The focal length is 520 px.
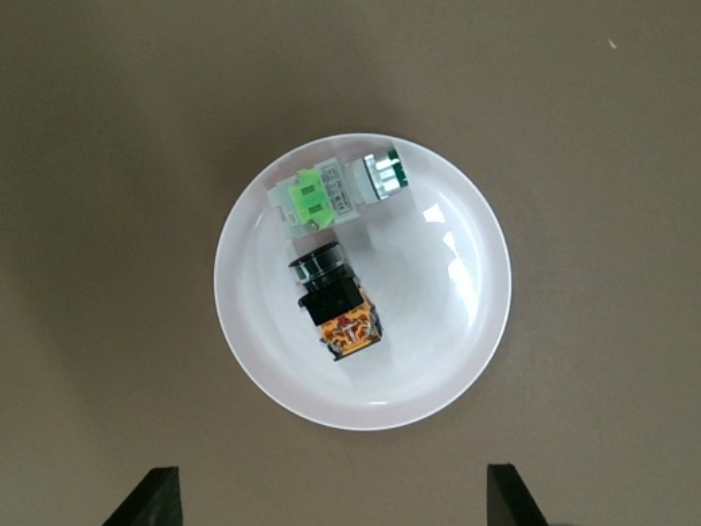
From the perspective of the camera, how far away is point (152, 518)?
0.423ft

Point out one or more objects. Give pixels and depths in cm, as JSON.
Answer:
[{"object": "plate", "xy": [444, 310], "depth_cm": 32.9}, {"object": "switch", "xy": [338, 193], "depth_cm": 30.6}]

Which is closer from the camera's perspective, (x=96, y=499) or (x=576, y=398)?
(x=576, y=398)

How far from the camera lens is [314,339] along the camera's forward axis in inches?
13.45

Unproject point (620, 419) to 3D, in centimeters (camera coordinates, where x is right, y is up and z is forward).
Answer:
(17.4, -10.0, 32.3)

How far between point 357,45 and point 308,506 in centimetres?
30.7

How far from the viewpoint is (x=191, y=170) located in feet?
1.137

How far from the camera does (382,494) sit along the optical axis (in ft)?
1.139

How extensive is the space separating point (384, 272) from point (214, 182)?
12.5cm

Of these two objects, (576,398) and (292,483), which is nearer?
(576,398)

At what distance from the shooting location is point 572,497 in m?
0.331

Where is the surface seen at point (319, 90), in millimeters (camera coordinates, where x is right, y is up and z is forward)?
(-19, 108, 333)

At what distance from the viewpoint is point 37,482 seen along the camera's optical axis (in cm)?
37.8

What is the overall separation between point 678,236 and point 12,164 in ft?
1.432

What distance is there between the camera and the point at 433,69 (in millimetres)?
323

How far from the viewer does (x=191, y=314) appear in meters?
0.354

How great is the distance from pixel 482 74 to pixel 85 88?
25.7 cm

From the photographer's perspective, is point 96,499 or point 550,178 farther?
point 96,499
